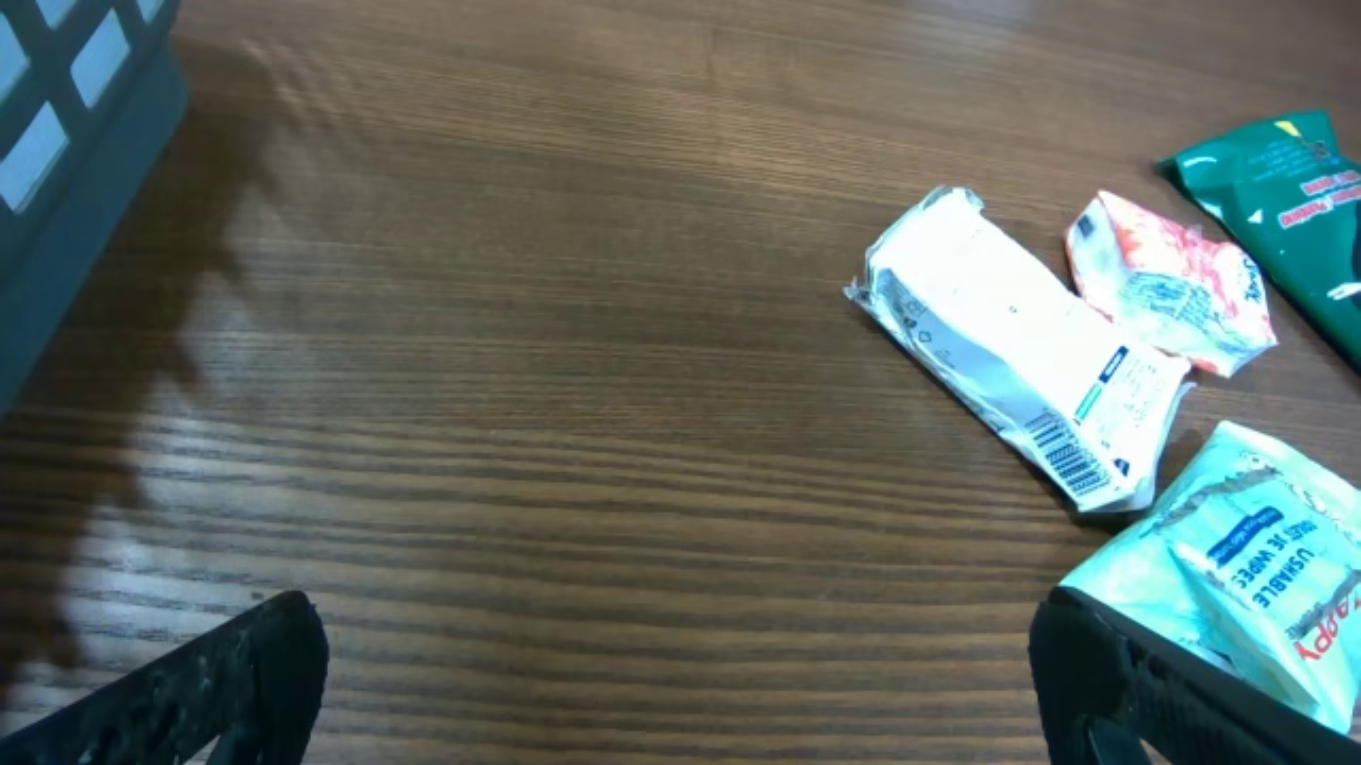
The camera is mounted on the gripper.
What depth does the camera see the printed barcode located at <1074, 466> at?
1. 717 mm 2. 231 mm 3. 1265 mm 4. 407 mm
Answer:
2
What's the physical length of the white packet located at <1074, 392>?
1. 119 mm 2. 82 mm 3. 247 mm 4. 171 mm
Answer:
1
In terms of depth, which comes first from the camera: the white packet located at <1074, 392> or the teal packet located at <1268, 177>?
1. the teal packet 2. the white packet
Answer:
2
